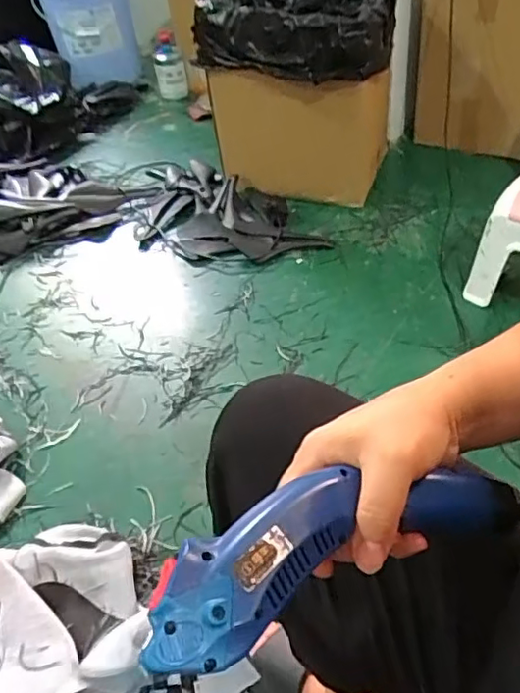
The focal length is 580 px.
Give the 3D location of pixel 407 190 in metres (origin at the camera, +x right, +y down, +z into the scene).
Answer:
(0.371, -0.390, 1.444)

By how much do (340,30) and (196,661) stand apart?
1.19 meters

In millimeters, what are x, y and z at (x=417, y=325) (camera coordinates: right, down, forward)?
(304, -41, 1104)

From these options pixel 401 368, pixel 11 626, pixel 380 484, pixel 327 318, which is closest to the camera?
pixel 380 484

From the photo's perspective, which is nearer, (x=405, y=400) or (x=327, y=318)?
(x=405, y=400)

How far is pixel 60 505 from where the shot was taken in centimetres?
91.0

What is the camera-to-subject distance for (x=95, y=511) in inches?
34.99

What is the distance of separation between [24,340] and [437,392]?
1037 millimetres

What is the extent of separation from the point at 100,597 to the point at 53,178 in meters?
1.08

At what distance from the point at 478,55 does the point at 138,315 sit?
102.4cm

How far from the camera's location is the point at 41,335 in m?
1.19

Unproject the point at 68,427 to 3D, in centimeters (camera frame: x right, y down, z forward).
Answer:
(-32.8, 14.0, 102.9)

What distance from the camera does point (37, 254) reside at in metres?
1.37

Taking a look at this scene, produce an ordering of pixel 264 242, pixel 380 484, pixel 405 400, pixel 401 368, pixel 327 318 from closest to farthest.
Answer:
pixel 380 484 < pixel 405 400 < pixel 401 368 < pixel 327 318 < pixel 264 242

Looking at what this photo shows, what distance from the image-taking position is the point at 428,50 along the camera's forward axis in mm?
1417

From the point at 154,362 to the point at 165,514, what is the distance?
32.0 centimetres

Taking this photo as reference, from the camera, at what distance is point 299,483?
0.30 meters

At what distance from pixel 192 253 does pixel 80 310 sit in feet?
0.89

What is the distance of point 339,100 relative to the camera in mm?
1236

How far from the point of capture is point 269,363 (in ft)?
3.57

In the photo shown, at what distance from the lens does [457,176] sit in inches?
57.23

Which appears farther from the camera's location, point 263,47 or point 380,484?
point 263,47
